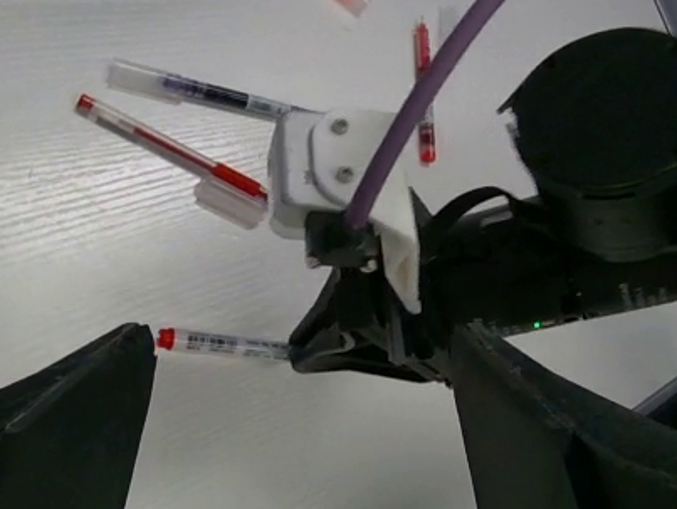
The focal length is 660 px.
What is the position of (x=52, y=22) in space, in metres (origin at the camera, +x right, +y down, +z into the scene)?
(-0.161, -0.130, 0.366)

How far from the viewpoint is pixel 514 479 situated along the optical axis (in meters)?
0.10

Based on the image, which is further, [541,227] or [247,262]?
[247,262]

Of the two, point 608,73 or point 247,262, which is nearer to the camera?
point 608,73

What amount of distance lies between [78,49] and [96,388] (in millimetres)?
311

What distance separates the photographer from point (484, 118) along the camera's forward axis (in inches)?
20.87

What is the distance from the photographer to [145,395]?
14.2 centimetres

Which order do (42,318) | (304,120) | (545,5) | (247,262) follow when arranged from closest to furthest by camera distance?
1. (304,120)
2. (42,318)
3. (247,262)
4. (545,5)

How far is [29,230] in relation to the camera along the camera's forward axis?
331 millimetres

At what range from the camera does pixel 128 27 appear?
389 mm

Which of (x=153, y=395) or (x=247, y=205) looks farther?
(x=247, y=205)

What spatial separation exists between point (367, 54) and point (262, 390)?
256mm

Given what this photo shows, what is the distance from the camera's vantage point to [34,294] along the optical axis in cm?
32.5

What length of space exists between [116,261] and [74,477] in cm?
26.2

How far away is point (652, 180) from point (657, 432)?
11.7 cm

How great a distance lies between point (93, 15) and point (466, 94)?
28.5cm

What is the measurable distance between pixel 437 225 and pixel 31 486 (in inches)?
8.37

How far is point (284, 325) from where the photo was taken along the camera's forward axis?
1.285 feet

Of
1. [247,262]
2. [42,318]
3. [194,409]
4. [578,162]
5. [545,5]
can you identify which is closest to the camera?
[578,162]

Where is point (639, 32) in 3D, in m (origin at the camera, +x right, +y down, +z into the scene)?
(0.089, -0.065, 0.195)

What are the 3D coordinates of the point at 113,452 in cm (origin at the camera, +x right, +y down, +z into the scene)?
(-4.2, 3.7, 12.1)

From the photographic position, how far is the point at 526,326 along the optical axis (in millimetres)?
270

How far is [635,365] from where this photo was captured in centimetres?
54.7
